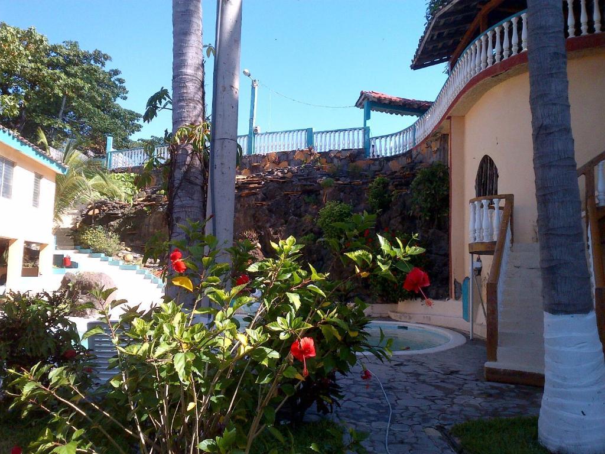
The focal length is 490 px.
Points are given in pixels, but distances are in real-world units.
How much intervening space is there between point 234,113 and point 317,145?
1491 centimetres

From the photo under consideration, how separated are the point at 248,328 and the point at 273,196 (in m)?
15.3

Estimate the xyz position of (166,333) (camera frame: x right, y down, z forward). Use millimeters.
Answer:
(-641, 504, 2314)

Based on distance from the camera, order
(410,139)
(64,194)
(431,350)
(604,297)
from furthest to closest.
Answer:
1. (64,194)
2. (410,139)
3. (431,350)
4. (604,297)

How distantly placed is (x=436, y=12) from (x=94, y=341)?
1057 cm

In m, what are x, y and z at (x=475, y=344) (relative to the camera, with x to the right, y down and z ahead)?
(3.14, 2.13, 8.91)

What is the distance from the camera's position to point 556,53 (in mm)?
3906

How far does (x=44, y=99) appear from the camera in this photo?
25.9 meters

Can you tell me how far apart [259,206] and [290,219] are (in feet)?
5.17

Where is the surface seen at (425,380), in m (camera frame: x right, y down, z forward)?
(1.54, 1.91, 6.11)

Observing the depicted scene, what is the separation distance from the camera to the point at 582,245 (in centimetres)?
379

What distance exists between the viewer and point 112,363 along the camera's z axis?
284 cm

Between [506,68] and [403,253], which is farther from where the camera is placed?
[506,68]

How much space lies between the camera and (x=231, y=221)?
162 inches

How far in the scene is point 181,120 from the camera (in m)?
4.58

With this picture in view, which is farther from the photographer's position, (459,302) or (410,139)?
(410,139)

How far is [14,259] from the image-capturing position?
565 inches

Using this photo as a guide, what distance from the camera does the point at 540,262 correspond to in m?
3.88

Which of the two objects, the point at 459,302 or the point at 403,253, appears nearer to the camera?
the point at 403,253

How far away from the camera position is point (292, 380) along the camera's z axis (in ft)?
11.0

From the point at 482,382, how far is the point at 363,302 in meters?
3.65

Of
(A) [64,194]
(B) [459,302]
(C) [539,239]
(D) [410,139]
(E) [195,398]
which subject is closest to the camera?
(E) [195,398]

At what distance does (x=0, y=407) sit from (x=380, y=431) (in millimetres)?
3208
